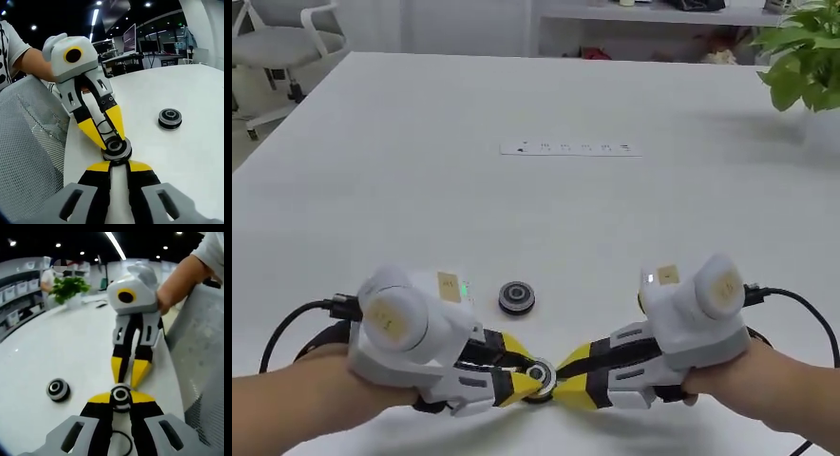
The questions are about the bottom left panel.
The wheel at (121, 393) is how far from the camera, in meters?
0.126 meters or so.
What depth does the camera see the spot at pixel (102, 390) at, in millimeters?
Roughly 147 millimeters from the viewpoint.
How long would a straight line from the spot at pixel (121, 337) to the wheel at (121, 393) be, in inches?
Looks like 3.6 inches.
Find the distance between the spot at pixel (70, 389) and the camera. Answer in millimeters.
The camera is 150 millimeters from the spot at pixel (70, 389).
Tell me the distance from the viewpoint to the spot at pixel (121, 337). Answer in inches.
Estimated at 6.7 inches.
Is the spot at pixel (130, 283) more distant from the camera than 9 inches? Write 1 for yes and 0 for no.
0
